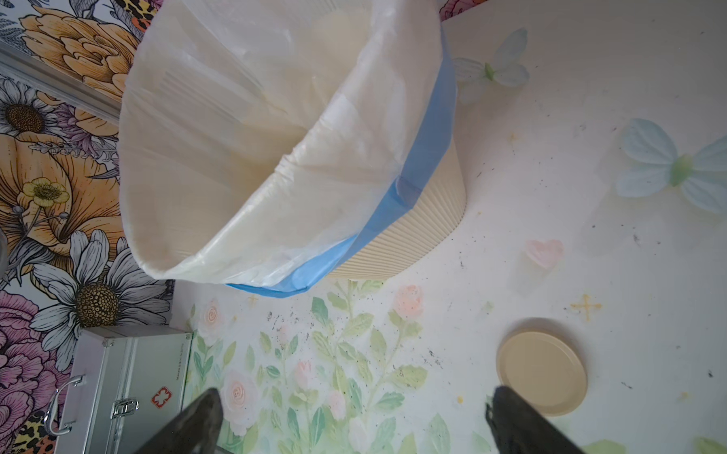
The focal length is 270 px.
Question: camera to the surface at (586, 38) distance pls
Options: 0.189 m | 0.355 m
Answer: 0.355 m

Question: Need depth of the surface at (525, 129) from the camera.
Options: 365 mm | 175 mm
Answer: 365 mm

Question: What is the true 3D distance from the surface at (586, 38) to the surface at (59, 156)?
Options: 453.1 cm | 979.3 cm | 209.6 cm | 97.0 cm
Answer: 97.0 cm

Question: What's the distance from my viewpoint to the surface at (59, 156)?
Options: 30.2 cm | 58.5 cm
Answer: 58.5 cm

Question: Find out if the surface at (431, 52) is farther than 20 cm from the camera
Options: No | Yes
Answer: No

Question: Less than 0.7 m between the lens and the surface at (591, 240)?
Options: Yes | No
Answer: Yes

